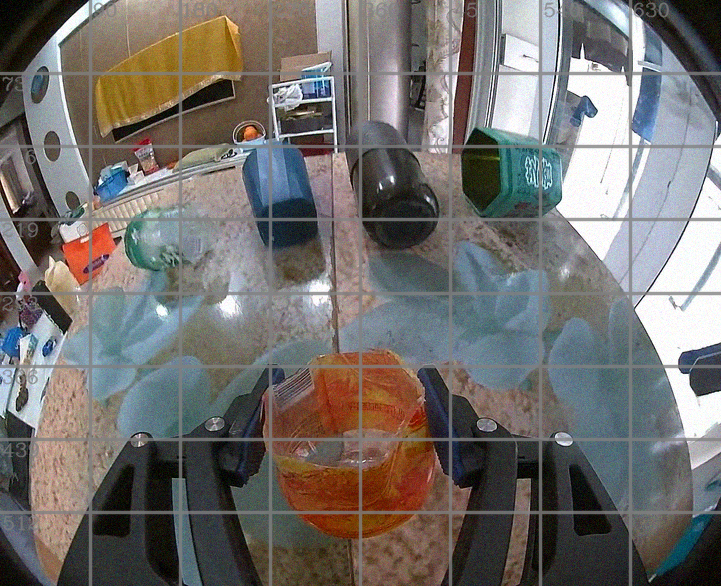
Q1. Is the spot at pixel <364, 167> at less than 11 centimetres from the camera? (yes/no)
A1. no

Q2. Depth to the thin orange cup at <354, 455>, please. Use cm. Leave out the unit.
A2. 13.6

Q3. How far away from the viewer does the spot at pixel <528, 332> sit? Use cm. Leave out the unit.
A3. 18.4

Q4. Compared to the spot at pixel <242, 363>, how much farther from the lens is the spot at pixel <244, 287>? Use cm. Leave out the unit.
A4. 4.8

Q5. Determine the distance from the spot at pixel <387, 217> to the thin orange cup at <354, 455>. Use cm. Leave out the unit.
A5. 17.1

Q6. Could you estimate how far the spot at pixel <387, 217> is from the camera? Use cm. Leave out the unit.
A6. 21.0

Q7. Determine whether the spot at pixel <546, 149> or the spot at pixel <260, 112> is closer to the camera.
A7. spot at pixel <546, 149>

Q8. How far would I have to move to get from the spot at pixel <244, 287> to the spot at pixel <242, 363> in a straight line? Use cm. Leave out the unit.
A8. 7.5

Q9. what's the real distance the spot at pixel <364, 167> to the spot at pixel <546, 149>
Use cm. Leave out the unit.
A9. 20.7

